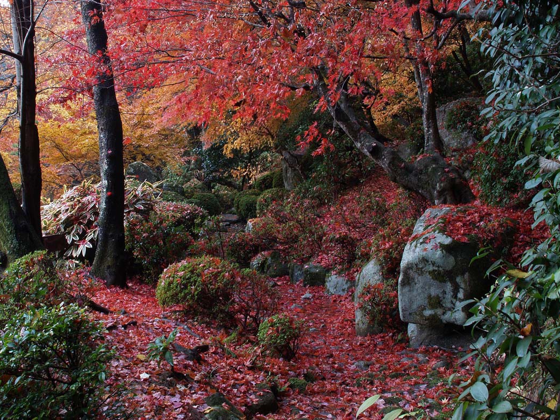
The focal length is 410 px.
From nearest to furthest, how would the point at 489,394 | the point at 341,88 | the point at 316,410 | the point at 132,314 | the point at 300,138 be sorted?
the point at 489,394 < the point at 316,410 < the point at 132,314 < the point at 341,88 < the point at 300,138

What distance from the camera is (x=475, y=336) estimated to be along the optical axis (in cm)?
493

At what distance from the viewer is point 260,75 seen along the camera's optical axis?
6664mm

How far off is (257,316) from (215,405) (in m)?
2.13

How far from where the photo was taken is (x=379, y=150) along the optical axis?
7.26 meters

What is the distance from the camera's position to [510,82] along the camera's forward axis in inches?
102

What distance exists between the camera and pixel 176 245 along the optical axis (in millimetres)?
8092

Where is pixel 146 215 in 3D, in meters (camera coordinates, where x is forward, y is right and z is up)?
(9.00, -2.97, -0.13)

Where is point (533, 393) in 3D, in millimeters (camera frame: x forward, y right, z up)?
(2013, 1250, -905)

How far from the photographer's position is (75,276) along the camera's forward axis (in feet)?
16.4

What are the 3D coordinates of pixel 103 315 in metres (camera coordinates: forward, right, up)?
(4.77, -2.08, -1.24)

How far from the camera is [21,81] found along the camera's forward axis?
18.5 feet

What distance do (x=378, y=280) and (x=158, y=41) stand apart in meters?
6.04

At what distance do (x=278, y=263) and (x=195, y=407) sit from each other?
21.4ft

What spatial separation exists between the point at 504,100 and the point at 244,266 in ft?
25.9

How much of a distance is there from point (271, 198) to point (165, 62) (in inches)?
252

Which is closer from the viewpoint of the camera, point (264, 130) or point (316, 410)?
point (316, 410)

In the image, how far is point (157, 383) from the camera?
3236 millimetres

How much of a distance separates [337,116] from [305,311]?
3607 mm

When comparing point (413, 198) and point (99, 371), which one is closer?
point (99, 371)

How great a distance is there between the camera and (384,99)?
994 cm

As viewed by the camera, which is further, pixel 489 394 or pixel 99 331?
pixel 99 331

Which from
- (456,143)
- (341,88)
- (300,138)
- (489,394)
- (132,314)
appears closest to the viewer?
(489,394)
